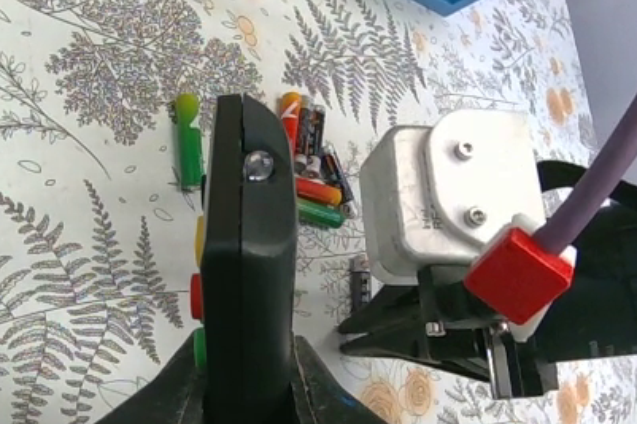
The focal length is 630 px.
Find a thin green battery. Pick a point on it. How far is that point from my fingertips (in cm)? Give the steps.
Where the fingertips would meet: at (251, 348), depth ≈ 14.9 cm
Thin green battery: at (186, 104), depth ≈ 27.7 cm
Ahead = object depth - fingertip depth = 27.7 - 14.9 = 12.8 cm
Right of the fingertips ≈ -3.0 cm
Down from the fingertips ≈ -9.3 cm
Total distance = √(ahead² + right² + down²) = √(12.8² + (-3.0)² + (-9.3)²) = 16.1 cm
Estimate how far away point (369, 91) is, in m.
0.396
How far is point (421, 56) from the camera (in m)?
0.452
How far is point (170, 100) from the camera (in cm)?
28.1
